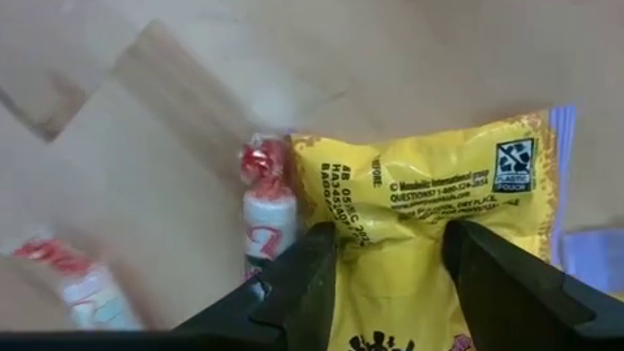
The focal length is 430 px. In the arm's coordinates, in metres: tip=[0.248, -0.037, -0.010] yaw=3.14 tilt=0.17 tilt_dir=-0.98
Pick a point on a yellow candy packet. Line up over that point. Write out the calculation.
Yellow candy packet: pixel (481, 174)
Spot straight below the gripper: (405, 245)
Offset right in the picture ≈ 0.016 m
Offset up in the picture ≈ 0.021 m
Picture right, in the arm's axes = (cos(yaw), sin(yaw)) = (cos(3.14), sin(3.14)) = (-1.000, 0.002)
Picture up, in the arm's axes = (-sin(yaw), cos(yaw)) = (-0.002, -1.000)
Move = offset right · picture right + offset up · picture up = 0.016 · (-1.000, 0.002) + 0.021 · (-0.002, -1.000) = (-0.016, -0.021) m
Goal = tip + move = (0.248, -0.037) + (-0.016, -0.021) = (0.232, -0.058) m
Distance to move = √((-0.016)² + (-0.021)²) = 0.026 m
Lined up to begin with (within 0.02 m)? 0.026 ≥ 0.02, so no
